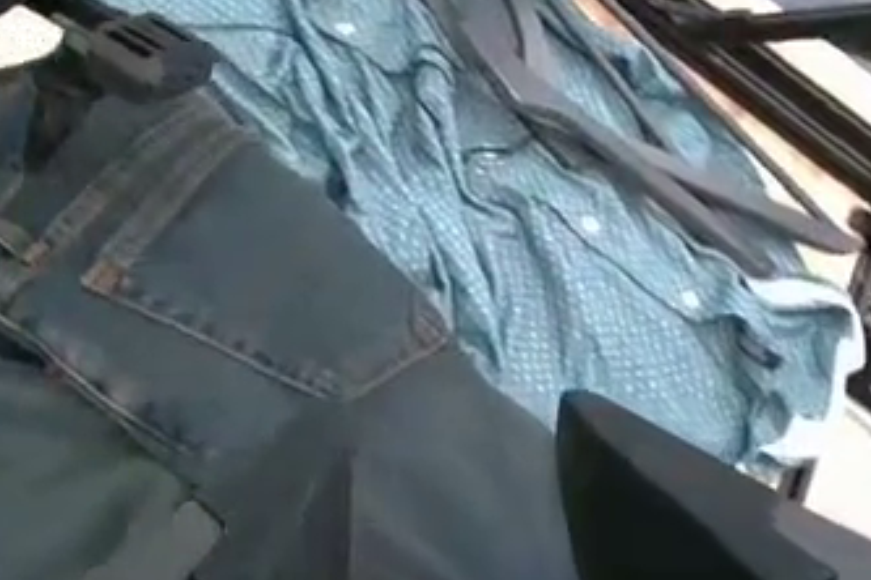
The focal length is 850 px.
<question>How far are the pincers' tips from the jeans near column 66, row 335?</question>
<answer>About 12.7 inches</answer>
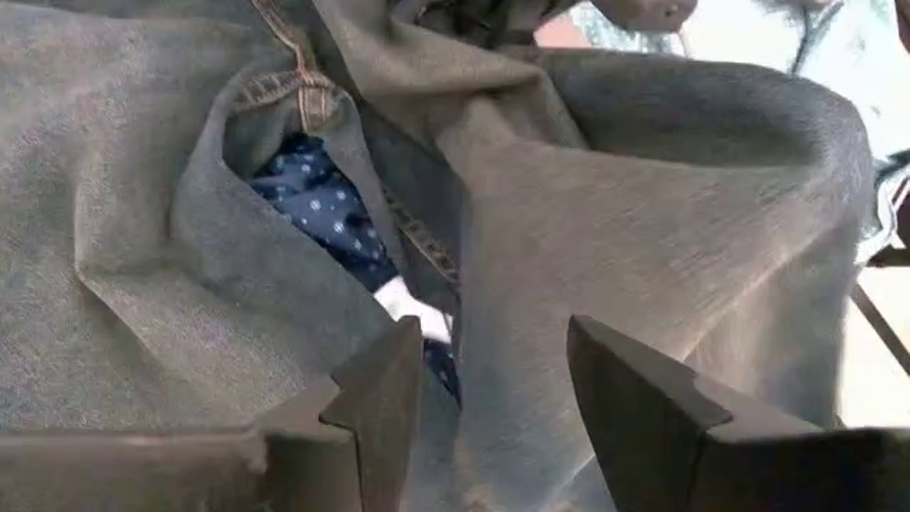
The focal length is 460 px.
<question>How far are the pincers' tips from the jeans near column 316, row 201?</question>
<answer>About 6.2 inches</answer>
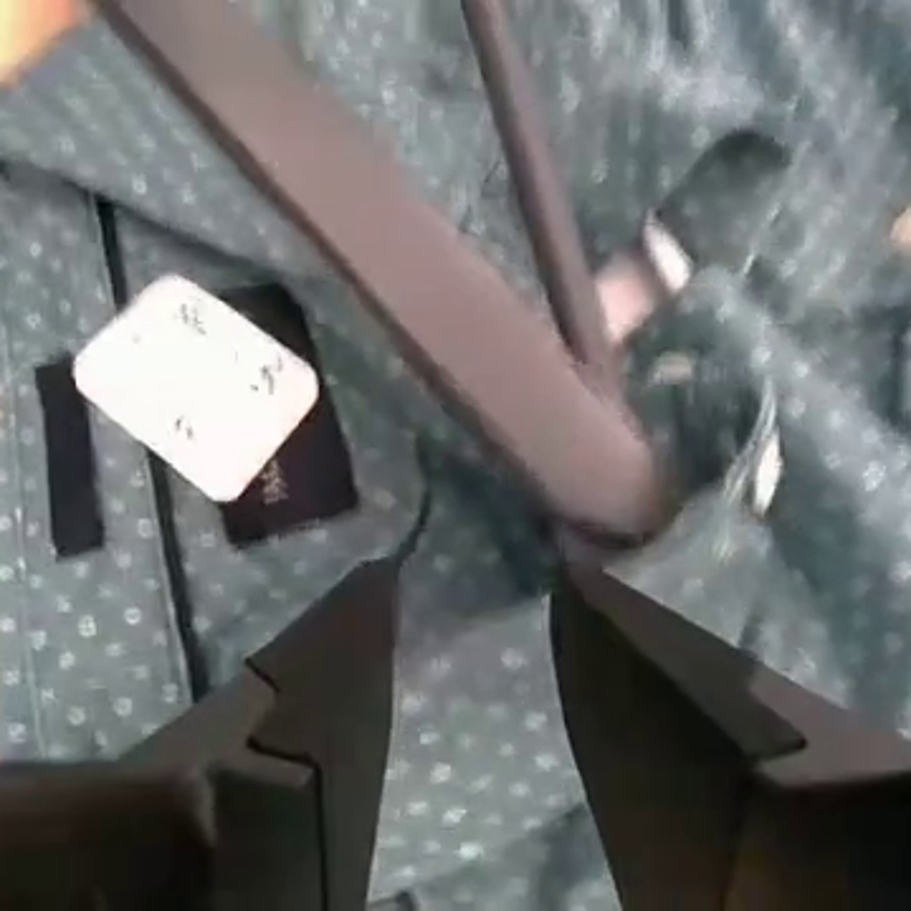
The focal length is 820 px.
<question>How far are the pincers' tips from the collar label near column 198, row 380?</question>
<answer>About 4.3 inches</answer>
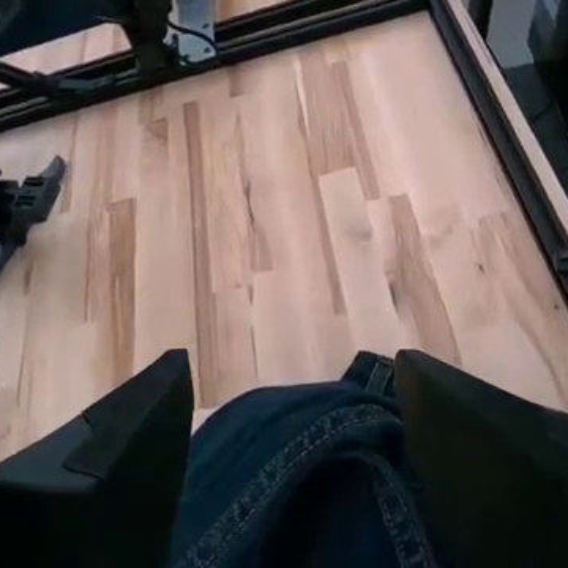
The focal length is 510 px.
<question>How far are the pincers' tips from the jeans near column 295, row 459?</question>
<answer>About 4.1 inches</answer>
